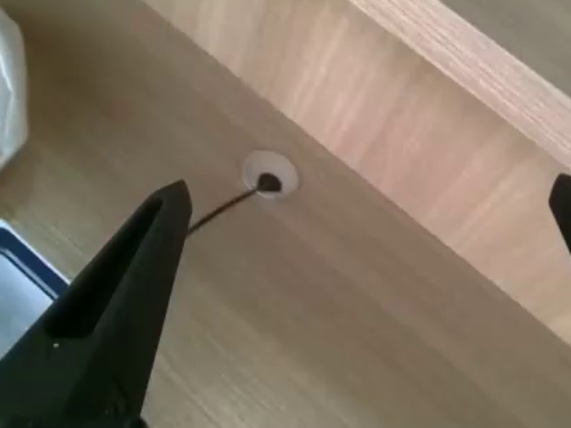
**If I'm looking through this camera, how far away is pixel (448, 319)?**
Roughly 0.419 m

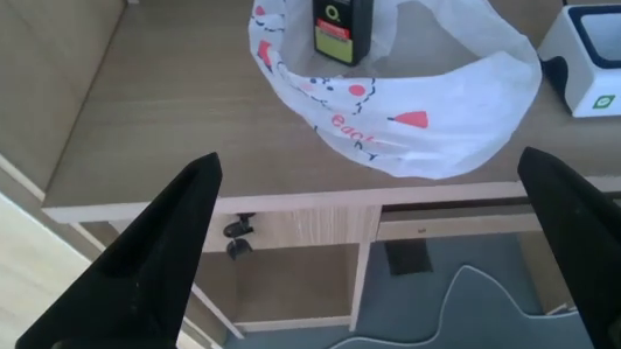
**If I'm looking through this camera, how far away is pixel (348, 21)?**
Roughly 0.410 m

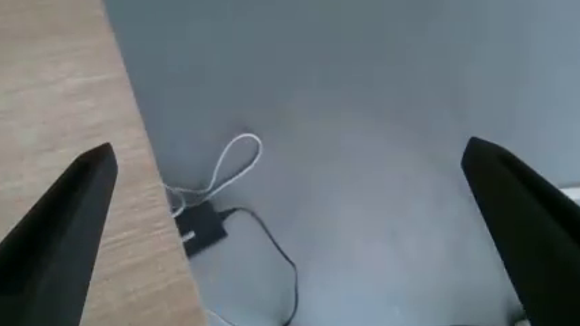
**If I'm looking through this camera, how far away is pixel (550, 232)?**
Roughly 0.087 m

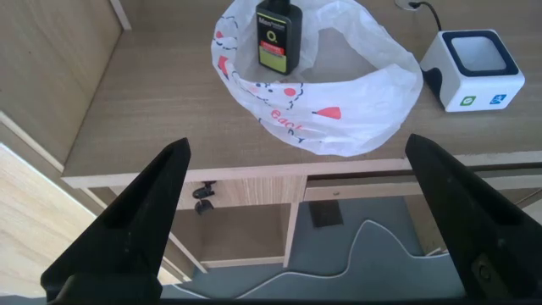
**If I'm looking through this camera, how far away is pixel (439, 47)?**
Roughly 0.416 m

